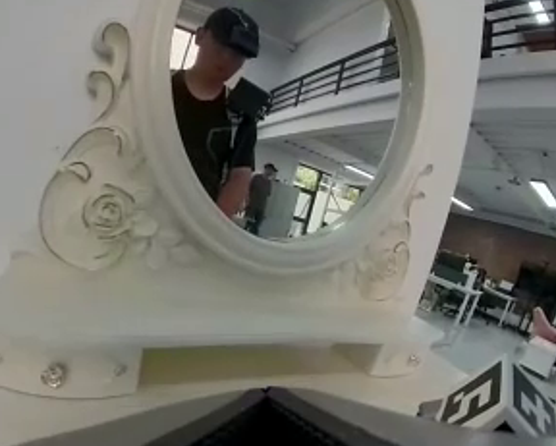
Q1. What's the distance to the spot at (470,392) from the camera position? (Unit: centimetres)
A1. 16.1 cm

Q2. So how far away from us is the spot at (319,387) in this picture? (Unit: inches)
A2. 16.0 in

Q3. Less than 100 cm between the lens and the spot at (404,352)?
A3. Yes

